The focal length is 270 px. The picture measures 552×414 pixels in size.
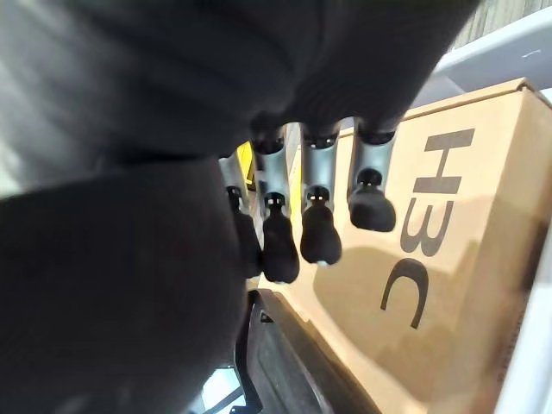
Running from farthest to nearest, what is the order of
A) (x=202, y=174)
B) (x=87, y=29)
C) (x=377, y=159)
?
(x=377, y=159) > (x=202, y=174) > (x=87, y=29)

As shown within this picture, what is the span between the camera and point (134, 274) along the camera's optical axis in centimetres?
6.1

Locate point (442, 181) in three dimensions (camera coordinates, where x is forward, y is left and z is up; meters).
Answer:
(0.208, -0.138, 0.030)

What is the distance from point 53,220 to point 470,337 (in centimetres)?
24.7

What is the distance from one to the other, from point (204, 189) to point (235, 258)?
0.023 meters

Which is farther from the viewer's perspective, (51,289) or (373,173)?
(373,173)

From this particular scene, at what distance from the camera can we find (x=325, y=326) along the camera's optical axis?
0.964 ft

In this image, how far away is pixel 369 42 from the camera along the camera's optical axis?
65mm

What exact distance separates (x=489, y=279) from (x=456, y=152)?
9.3 cm

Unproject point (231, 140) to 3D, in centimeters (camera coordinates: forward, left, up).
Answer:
(7.2, 0.8, 2.1)

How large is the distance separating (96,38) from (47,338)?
0.202 ft

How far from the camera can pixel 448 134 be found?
0.210m

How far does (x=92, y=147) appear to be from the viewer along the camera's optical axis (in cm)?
5.7

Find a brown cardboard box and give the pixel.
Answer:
(448,258)

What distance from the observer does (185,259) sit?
2.66 inches

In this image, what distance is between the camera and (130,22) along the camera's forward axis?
0.150 ft

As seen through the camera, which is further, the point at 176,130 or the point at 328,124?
the point at 328,124

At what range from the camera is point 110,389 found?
0.210 feet
